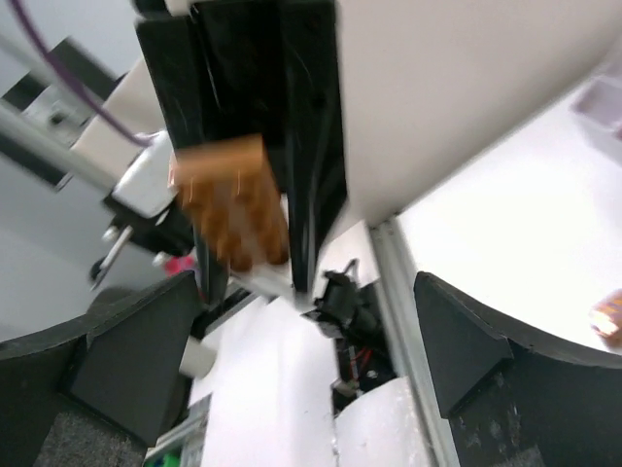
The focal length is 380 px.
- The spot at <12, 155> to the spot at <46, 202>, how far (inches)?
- 66 in.
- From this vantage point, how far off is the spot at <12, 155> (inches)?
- 33 in.
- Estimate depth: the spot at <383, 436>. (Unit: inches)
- 21 in.
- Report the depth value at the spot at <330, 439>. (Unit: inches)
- 23 in.
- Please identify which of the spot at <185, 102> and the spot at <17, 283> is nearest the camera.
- The spot at <185, 102>.
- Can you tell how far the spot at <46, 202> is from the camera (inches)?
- 88 in.
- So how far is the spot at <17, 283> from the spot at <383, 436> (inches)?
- 104 in.
